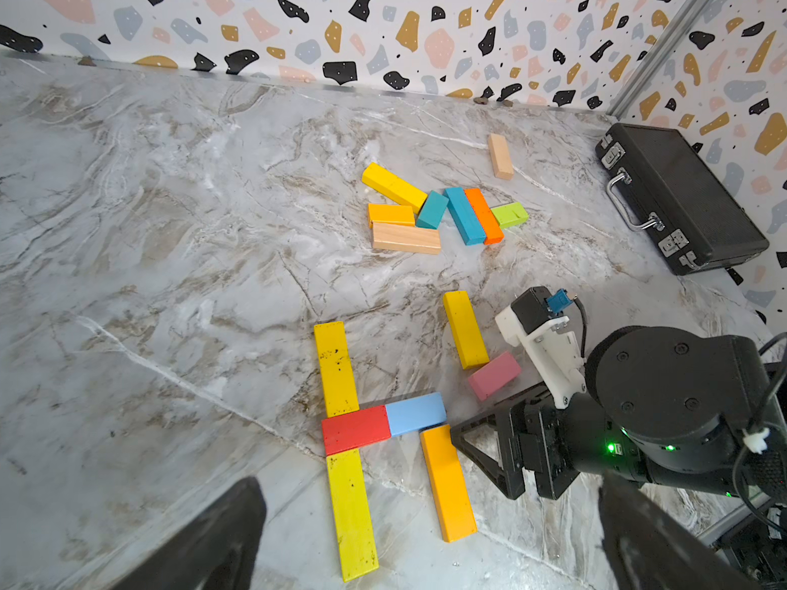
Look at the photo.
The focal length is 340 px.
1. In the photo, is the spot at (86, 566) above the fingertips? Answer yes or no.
no
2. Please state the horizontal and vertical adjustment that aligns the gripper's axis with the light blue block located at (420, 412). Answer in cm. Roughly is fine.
1 centimeter left, 16 centimeters down
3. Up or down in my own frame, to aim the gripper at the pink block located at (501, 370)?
down
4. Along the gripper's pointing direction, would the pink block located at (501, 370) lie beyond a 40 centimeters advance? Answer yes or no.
no
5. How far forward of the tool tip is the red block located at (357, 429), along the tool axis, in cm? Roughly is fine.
roughly 17 centimeters
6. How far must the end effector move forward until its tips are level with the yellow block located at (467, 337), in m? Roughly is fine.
roughly 0.27 meters
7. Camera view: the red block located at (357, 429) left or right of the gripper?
left
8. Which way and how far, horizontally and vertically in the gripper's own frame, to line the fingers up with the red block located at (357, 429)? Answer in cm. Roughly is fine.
7 centimeters left / 15 centimeters down
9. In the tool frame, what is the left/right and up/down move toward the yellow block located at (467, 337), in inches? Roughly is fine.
2 inches right / 5 inches down
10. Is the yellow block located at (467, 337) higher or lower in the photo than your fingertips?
higher
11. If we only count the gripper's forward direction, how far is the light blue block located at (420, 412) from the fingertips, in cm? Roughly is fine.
roughly 19 centimeters
